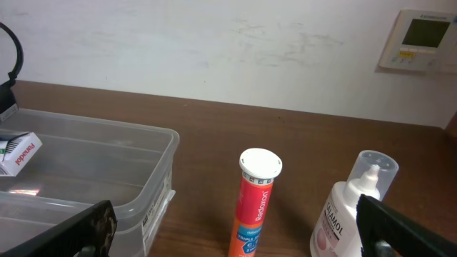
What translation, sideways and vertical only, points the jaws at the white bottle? Right by 0.103 meters, then down by 0.119 meters
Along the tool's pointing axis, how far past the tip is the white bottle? 0.082 meters
